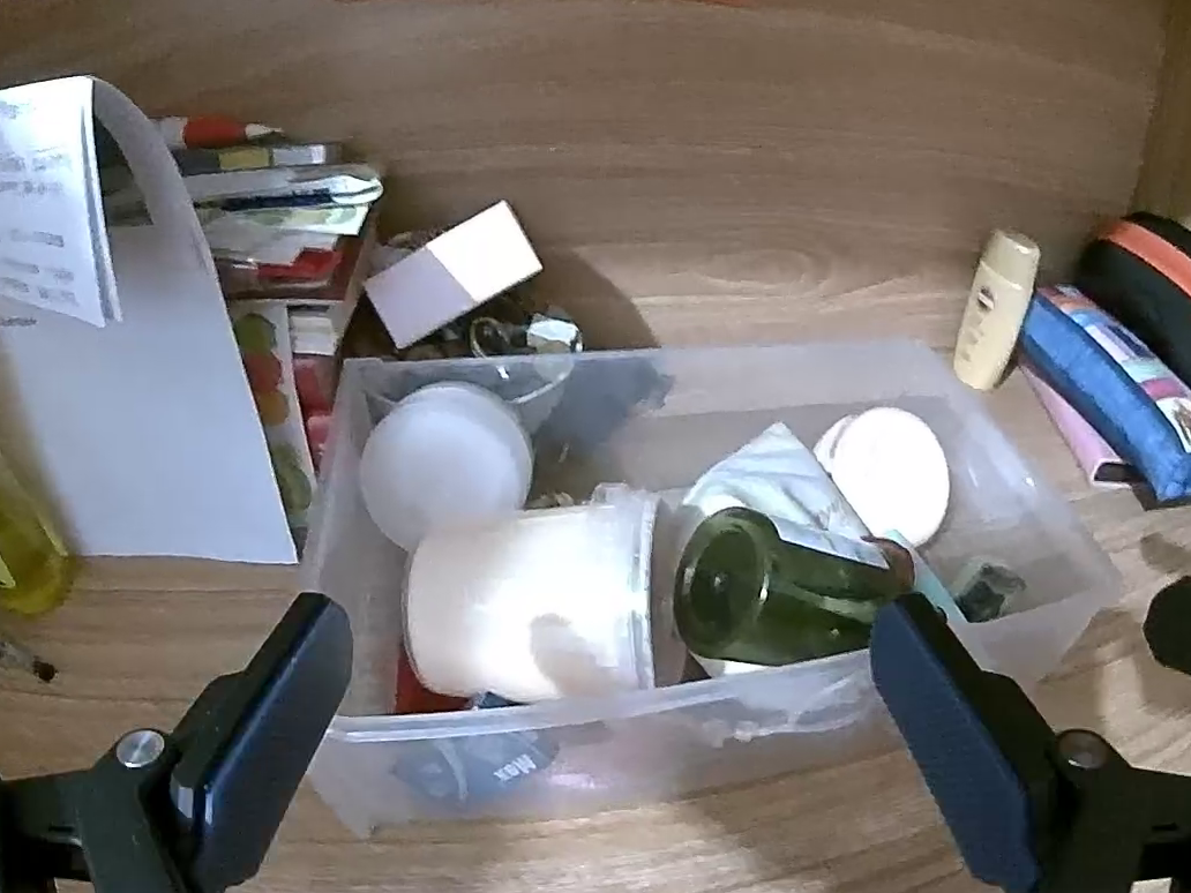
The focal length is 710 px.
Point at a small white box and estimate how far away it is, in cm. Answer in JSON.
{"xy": [456, 269], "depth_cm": 28.7}
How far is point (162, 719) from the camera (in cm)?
20.8
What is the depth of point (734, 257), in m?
0.389
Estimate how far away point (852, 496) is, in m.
0.264
